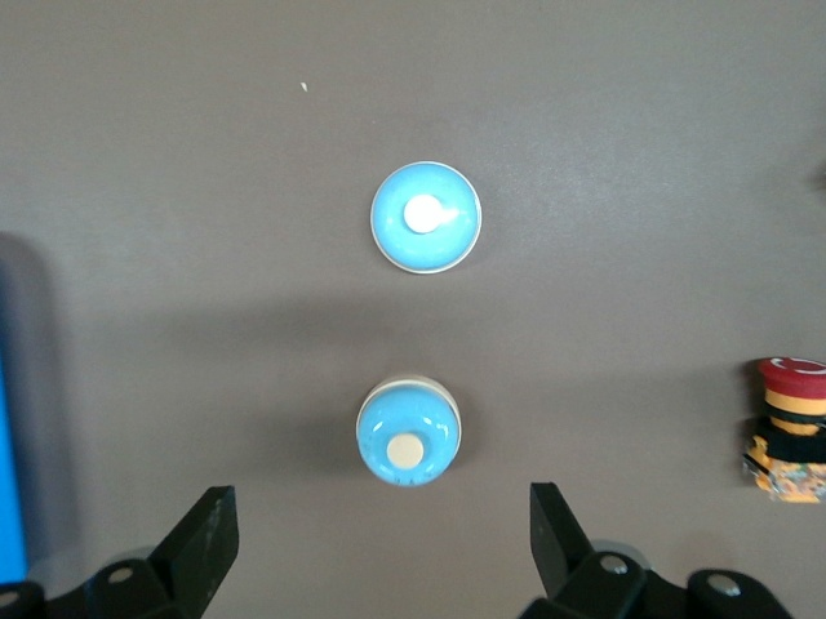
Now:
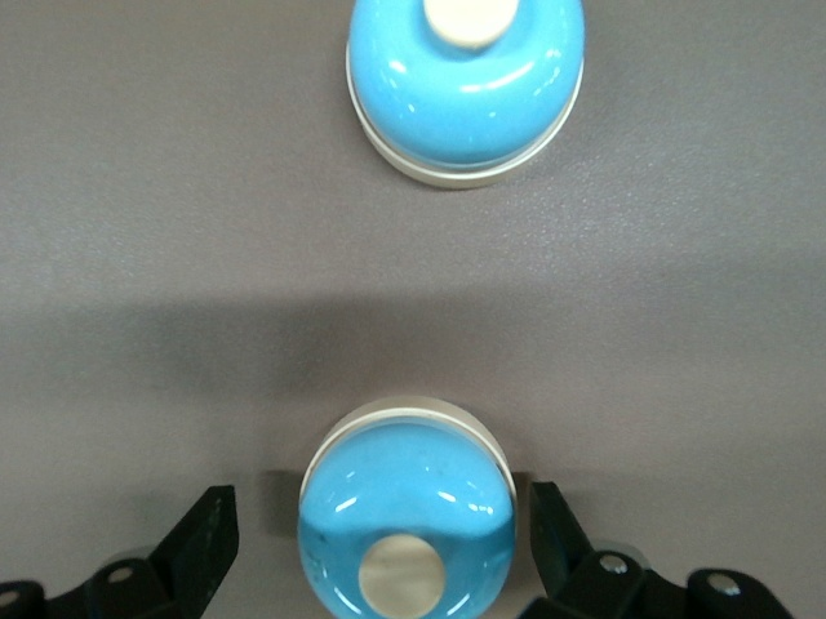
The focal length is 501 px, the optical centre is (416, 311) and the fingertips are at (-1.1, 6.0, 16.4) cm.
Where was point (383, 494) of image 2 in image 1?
[396, 419]
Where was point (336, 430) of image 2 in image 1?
[372, 393]
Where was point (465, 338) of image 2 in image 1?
[433, 345]
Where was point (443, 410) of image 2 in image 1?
[424, 381]
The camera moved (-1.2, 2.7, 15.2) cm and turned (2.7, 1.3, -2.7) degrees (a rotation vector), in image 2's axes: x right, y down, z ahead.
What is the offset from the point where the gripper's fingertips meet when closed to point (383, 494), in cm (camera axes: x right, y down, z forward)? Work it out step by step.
Same point in image 1: (396, 419)
Lens distortion: small
With the camera's turn undone = (396, 419) rotated by (-2.7, -1.3, 2.7) degrees = (379, 443)
Disparity in y = 443 - 494 = -51 px
Pixels from centre = 443 - 311 = 132 px
Depth = (focal length * move down - pixels from centre * move ahead) / disparity = (501 * 2.7 - 132 * 15.2) / (-51) = (1352.7 - 2006.4) / (-51) = -653.7 / (-51) = 12.8 cm
Right of the camera = (x - centre x) * depth / focal length = (383 - 416) * 12.8 / 501 = -0.8 cm
Down from the camera = (y - centre y) * depth / focal length = (494 - 311) * 12.8 / 501 = 4.7 cm
Offset = (right, down, depth) - fingertips = (-0.8, 4.7, 12.8) - (-1.1, 6.0, 16.4) = (0.3, -1.3, -3.6) cm
Between the fingers? maybe
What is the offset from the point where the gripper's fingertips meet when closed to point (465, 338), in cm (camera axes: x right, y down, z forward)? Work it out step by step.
Same point in image 1: (433, 345)
Lens distortion: small
With the camera's turn undone = (433, 345) rotated by (-2.7, -1.3, 2.7) degrees = (419, 369)
Disparity in x = 419 - 465 = -46 px
Pixels from centre = 419 - 416 = 3 px
Depth = (focal length * move right - pixels from centre * move ahead) / disparity = (501 * (-1.2) - 3 * 15.2) / (-46) = (-601.2 - 45.6) / (-46) = -646.8 / (-46) = 14.1 cm
Right of the camera = (x - centre x) * depth / focal length = (465 - 416) * 14.1 / 501 = 1.4 cm
Down from the camera = (y - centre y) * depth / focal length = (338 - 311) * 14.1 / 501 = 0.8 cm
Offset = (right, down, depth) - fingertips = (1.4, 0.8, 14.1) - (-1.1, 6.0, 16.4) = (2.5, -5.2, -2.3) cm
Between the fingers? no
